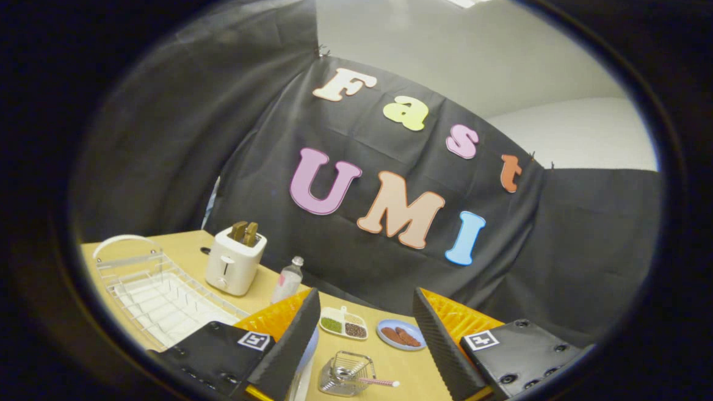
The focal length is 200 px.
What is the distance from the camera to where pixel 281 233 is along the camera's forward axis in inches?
34.78

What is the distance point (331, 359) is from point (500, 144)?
4.990 feet

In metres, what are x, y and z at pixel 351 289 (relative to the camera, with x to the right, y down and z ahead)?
(-0.028, 0.467, 0.842)

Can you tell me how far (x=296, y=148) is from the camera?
96.7 centimetres

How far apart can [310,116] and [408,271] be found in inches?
41.36

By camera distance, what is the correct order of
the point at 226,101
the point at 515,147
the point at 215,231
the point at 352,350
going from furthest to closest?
the point at 515,147
the point at 215,231
the point at 226,101
the point at 352,350

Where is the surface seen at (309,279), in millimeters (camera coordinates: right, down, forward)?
(-228, 419, 849)

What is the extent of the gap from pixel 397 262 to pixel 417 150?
2.133ft

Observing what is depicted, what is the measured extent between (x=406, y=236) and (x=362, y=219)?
8.68 inches

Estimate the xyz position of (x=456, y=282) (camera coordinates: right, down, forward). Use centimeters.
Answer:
(48.9, 46.1, 81.3)

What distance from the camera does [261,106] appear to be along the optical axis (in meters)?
0.918

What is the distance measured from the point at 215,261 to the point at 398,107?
3.938 feet

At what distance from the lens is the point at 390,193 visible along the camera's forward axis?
93.0cm

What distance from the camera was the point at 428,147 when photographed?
999mm

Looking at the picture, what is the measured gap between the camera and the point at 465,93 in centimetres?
197.5

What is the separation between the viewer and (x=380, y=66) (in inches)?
71.89

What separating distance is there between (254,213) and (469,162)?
46.65 inches

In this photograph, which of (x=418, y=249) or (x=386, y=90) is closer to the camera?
(x=418, y=249)

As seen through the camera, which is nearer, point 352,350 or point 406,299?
point 352,350

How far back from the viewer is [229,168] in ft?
2.936

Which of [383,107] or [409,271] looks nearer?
[409,271]

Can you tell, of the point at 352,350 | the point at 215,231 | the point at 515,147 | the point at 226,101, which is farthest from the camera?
the point at 515,147

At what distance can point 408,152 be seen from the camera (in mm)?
979
